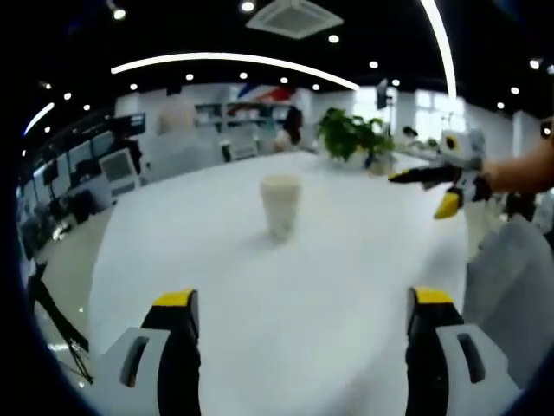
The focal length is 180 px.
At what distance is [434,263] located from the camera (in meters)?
0.270

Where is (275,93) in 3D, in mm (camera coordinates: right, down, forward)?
(-641, -3870, 5045)

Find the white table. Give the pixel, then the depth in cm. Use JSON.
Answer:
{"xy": [260, 295], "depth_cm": 23.9}

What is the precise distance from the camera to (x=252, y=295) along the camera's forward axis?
0.780 ft

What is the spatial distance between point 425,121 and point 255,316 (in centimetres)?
582.1

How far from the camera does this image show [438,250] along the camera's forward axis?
0.306 meters

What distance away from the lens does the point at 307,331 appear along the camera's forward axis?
18.7 cm

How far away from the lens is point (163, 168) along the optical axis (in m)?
0.815

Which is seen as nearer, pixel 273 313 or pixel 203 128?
pixel 273 313

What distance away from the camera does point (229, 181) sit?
724mm

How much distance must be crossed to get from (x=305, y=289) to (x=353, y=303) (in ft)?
0.236

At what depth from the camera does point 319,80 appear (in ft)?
17.519

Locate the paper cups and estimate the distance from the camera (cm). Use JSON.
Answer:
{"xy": [280, 204], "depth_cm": 30.6}

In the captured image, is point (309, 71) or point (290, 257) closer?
point (290, 257)

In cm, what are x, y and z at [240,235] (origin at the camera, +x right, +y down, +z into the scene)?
(-11.6, 4.7, 37.3)

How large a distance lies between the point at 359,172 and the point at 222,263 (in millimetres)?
752

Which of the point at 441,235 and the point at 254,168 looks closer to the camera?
the point at 441,235

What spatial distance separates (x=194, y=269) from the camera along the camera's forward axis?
27.3 centimetres

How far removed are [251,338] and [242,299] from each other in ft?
0.208
